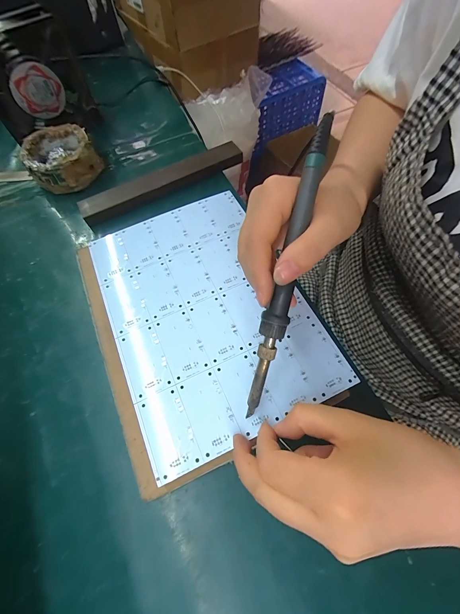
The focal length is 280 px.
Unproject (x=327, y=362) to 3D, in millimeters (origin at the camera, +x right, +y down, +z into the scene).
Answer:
(78, 45, 225)

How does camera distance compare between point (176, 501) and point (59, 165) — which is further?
point (59, 165)

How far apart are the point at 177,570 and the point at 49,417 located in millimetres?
151

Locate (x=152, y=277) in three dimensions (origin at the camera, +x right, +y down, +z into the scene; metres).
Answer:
(-0.075, -0.028, 0.270)

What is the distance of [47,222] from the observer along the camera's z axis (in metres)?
0.340

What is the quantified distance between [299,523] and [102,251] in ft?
0.909

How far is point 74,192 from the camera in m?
0.353

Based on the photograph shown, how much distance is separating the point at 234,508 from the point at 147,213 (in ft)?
1.048

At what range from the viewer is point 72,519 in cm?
20.3

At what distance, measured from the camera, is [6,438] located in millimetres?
230

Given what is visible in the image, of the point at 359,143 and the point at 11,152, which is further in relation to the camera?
the point at 11,152

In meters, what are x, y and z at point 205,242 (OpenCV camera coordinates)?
(-0.025, -0.066, 0.286)

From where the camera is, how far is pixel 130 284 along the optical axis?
0.268m

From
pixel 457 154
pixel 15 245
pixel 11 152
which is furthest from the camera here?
pixel 11 152

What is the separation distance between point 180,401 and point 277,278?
4.81 inches

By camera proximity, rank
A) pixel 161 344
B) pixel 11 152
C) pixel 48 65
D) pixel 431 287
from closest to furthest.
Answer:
pixel 431 287
pixel 161 344
pixel 48 65
pixel 11 152

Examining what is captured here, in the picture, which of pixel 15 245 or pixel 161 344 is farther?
pixel 15 245

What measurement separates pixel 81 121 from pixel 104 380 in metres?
0.399

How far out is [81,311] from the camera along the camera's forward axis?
0.927 feet

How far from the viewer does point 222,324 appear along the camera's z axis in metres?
0.244

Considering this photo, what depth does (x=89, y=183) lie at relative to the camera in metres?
0.358

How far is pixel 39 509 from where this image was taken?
20.7cm
